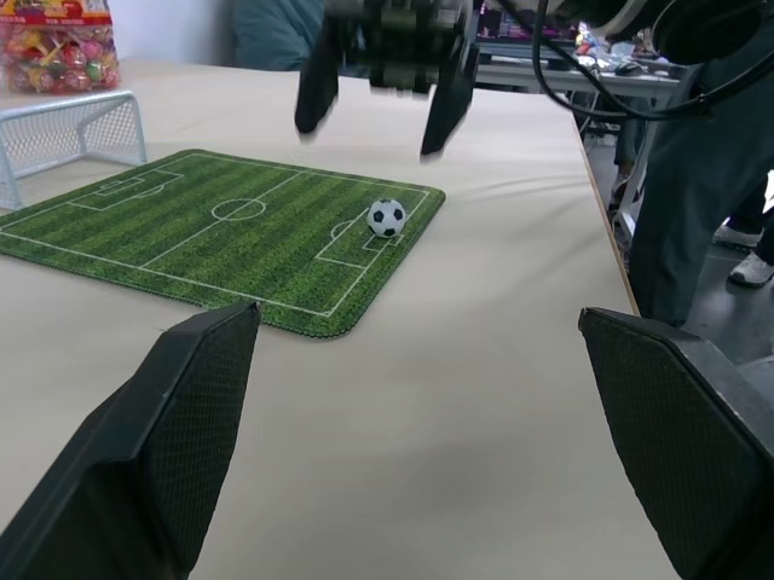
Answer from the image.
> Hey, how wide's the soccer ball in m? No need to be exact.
around 0.02 m
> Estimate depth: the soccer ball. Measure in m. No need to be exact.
around 0.28 m
